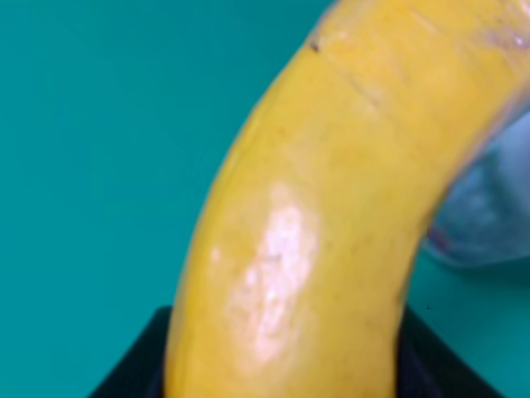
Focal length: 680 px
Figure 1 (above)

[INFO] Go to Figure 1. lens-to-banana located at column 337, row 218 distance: 0.080 m
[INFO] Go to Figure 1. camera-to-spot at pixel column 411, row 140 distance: 0.082 m
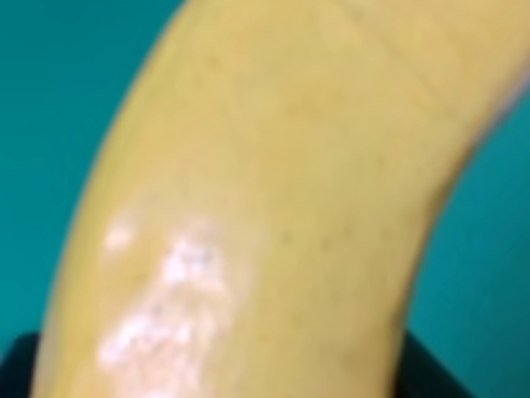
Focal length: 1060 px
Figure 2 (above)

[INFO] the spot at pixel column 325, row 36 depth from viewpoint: 0.083 m
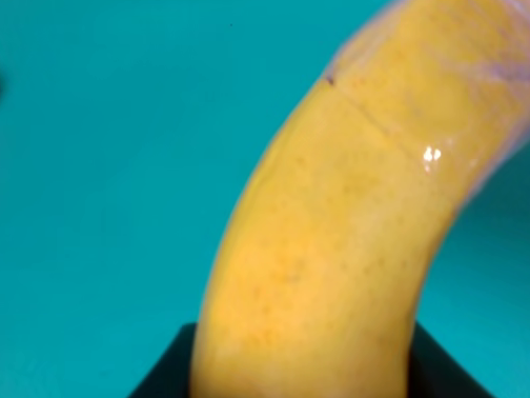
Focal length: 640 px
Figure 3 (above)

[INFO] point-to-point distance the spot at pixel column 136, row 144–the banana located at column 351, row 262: 0.263 m
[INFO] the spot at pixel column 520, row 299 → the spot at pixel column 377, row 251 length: 0.228 m
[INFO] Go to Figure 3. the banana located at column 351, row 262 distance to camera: 0.082 m
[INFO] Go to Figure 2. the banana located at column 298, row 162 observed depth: 0.082 m
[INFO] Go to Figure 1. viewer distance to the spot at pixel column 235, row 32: 0.336 m
